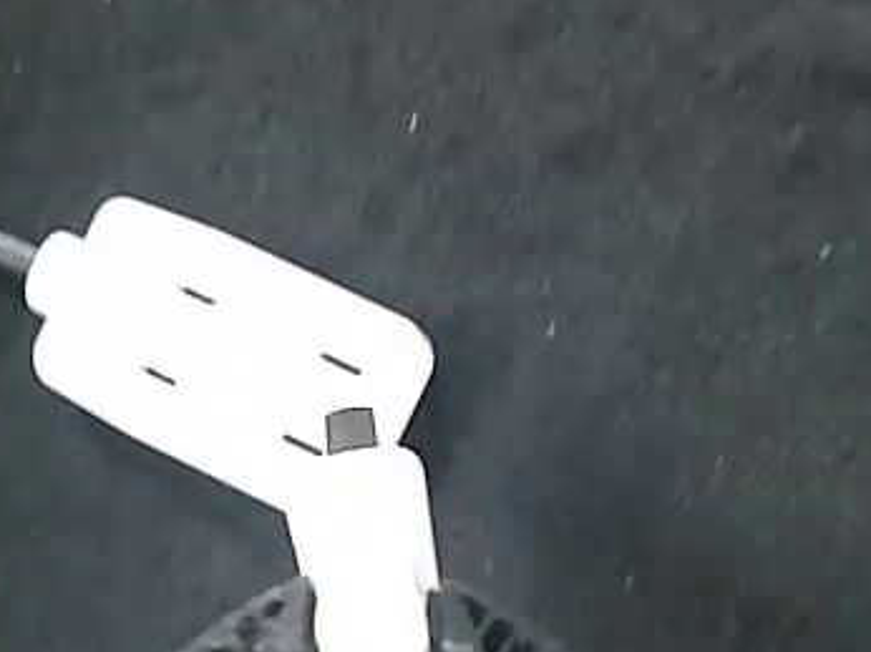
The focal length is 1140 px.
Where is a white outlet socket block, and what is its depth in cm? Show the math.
Pixel: (210, 348)
Edges: (166, 455), (263, 253)
Size in pixels = sqrt((263 - 166)**2 + (455 - 253)**2) = 224 px
Actual size ~ 3.0 cm
Distance = focal length * actual size / size in pixels = 1140 * 3.0 / 224 = 15.3 cm
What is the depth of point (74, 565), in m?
0.171
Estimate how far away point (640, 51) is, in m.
0.174
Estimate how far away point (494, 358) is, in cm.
17.3
